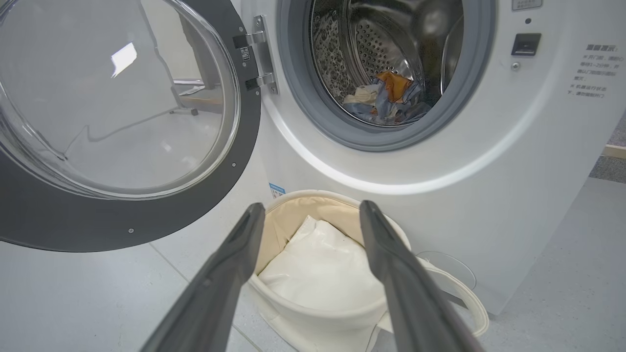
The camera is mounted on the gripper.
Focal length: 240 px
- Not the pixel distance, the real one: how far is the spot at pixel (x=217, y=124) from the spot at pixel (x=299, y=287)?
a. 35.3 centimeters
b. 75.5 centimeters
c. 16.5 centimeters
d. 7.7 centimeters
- a.
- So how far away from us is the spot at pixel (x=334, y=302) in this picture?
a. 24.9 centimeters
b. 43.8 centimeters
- b.
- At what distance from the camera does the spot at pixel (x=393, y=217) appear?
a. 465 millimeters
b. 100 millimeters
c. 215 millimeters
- a.
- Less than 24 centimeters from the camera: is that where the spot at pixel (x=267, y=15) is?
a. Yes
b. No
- b.
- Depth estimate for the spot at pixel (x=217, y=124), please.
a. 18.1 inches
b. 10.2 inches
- a.
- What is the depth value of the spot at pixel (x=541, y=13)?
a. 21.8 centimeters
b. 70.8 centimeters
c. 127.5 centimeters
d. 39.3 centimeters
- a.
